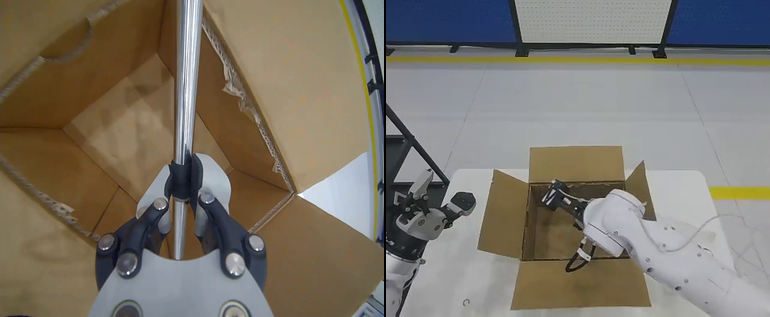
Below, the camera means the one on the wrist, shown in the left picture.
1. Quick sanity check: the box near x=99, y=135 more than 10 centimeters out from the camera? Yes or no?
yes
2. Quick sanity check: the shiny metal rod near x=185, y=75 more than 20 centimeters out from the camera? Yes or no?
no
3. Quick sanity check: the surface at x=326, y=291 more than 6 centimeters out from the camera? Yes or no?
yes
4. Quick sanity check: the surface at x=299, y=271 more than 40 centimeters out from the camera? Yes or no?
no
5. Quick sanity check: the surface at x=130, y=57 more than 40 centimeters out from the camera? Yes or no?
no
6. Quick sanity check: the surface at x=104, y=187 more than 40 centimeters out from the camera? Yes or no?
no
